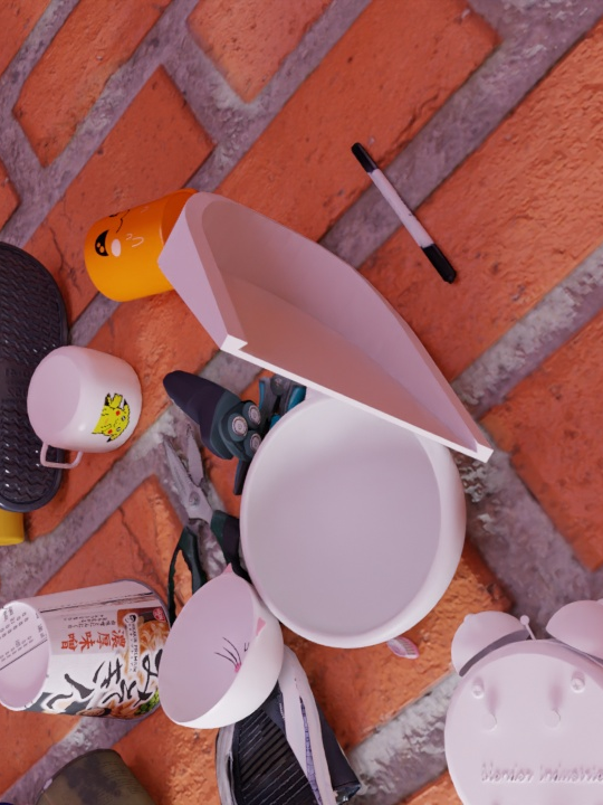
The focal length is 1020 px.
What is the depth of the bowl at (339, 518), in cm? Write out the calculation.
Edges: (346, 401), (346, 648)
Physical span: about 17.4 cm
Apparent span = 648 - 401 = 247 px
Depth = focal length * physical span / apparent span = 1020 * 17.4 / 247 = 71.9 cm
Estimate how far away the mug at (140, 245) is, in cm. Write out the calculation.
Edges: (194, 190), (100, 292)
Physical span: about 12.3 cm
Apparent span = sqrt((194 - 100)^2 + (292 - 190)^2) = 139 px
Depth = focal length * physical span / apparent span = 1020 * 12.3 / 139 = 90.3 cm
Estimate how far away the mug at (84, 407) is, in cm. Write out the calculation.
Edges: (71, 345), (71, 468)
Physical span: about 11.3 cm
Apparent span = 468 - 345 = 123 px
Depth = focal length * physical span / apparent span = 1020 * 11.3 / 123 = 93.7 cm
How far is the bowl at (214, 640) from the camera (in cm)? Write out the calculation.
Edges: (225, 570), (225, 726)
Physical span: about 11.7 cm
Apparent span = 726 - 570 = 156 px
Depth = focal length * physical span / apparent span = 1020 * 11.7 / 156 = 76.5 cm
